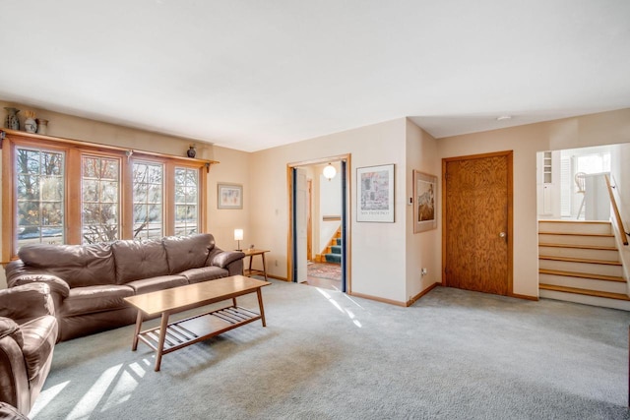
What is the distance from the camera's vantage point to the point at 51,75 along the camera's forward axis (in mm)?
2506

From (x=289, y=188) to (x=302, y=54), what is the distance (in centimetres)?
300

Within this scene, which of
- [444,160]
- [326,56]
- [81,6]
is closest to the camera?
[81,6]

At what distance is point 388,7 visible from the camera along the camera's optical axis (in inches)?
65.8

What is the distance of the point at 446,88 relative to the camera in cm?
277

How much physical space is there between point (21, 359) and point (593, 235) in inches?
250

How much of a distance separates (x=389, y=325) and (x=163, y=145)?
4264 millimetres

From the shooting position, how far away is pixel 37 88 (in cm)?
277

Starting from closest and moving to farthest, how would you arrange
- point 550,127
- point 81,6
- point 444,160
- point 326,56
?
1. point 81,6
2. point 326,56
3. point 550,127
4. point 444,160

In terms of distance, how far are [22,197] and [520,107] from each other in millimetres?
5959

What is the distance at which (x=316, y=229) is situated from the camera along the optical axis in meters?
7.08

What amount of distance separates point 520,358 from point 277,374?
6.70ft

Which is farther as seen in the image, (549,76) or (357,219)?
(357,219)

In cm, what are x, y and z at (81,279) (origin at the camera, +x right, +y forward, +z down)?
(-267, 317, 80)

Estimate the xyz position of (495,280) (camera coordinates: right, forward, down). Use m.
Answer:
(2.76, 4.25, 1.08)

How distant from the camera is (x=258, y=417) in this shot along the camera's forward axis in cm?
169

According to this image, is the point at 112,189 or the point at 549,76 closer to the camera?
the point at 549,76

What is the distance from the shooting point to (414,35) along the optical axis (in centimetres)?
194

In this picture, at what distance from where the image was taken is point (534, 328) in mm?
2979

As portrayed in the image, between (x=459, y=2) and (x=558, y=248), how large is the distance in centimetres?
438

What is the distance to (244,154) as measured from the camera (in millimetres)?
5688

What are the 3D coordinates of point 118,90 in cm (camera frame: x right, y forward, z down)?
(-199, 282, -122)

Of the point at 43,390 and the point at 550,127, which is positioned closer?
the point at 43,390
